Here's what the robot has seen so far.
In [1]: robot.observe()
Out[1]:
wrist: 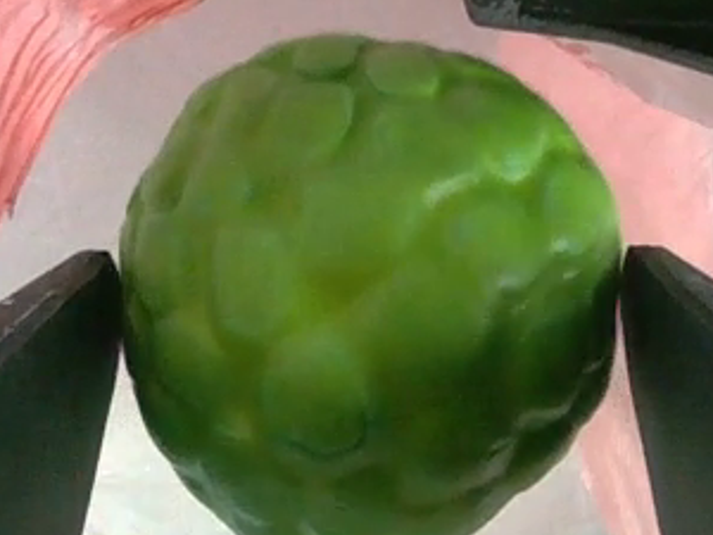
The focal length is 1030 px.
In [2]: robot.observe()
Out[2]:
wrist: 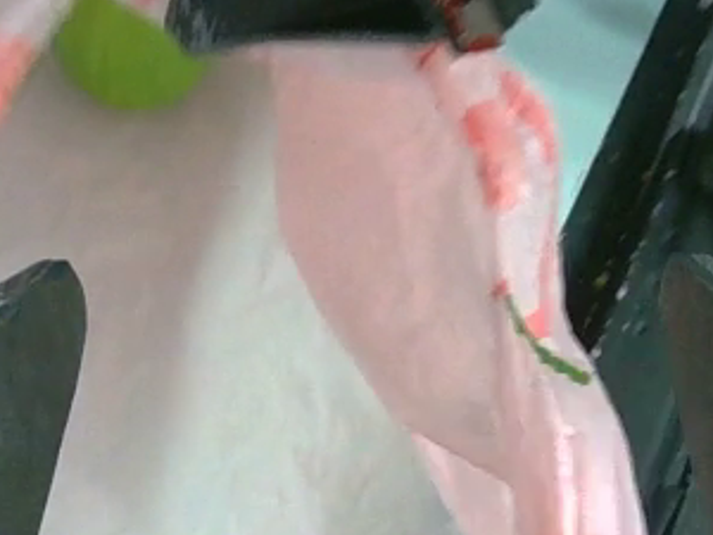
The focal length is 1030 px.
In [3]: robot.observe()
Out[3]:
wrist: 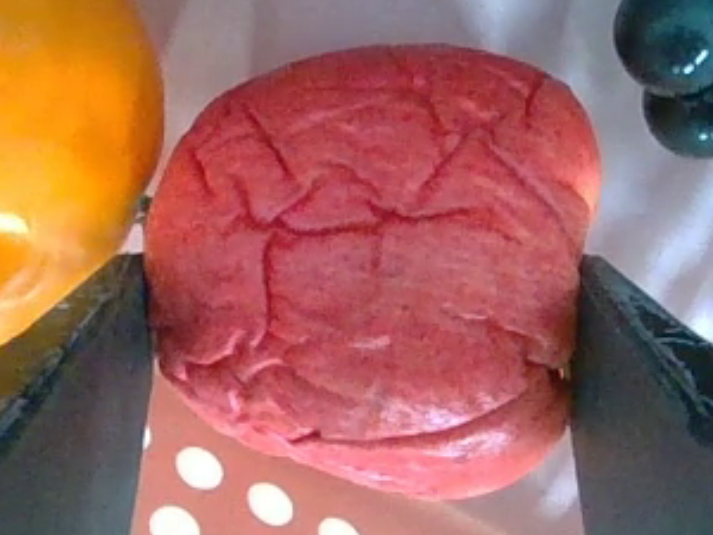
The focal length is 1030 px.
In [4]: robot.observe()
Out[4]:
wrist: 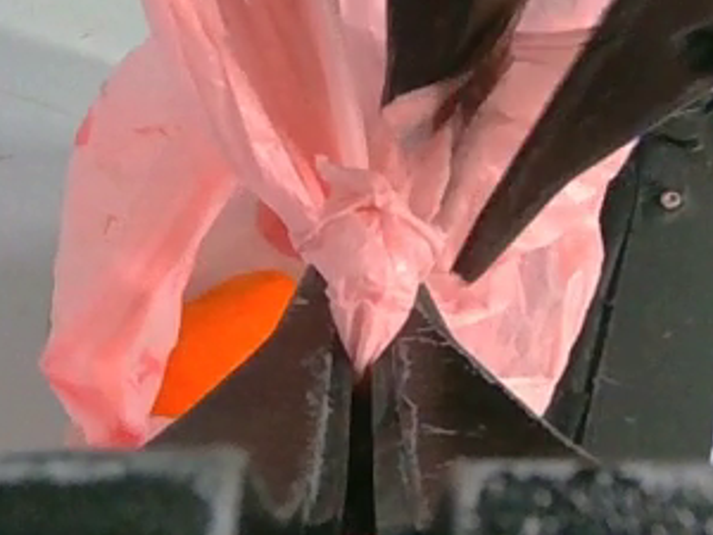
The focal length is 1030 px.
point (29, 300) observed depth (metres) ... 0.43
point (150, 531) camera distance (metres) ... 0.03
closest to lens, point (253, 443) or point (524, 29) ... point (253, 443)
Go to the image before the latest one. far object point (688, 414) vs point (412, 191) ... point (412, 191)
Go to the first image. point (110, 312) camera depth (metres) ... 0.14
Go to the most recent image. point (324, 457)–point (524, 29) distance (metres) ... 0.11
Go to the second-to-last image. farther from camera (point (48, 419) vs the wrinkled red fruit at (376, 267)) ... wrinkled red fruit at (376, 267)
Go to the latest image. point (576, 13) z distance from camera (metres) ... 0.17
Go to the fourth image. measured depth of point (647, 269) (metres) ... 0.48
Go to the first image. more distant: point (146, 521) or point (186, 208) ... point (146, 521)
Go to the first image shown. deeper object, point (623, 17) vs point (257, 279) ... point (623, 17)
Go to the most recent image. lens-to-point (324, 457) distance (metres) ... 0.08
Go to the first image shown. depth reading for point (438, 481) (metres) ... 0.12
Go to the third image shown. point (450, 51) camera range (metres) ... 0.14
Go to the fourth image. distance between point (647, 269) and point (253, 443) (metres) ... 0.42
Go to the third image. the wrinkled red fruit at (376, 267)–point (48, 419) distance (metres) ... 0.05
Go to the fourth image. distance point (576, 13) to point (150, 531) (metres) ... 0.16
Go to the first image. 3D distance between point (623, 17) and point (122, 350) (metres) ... 0.09
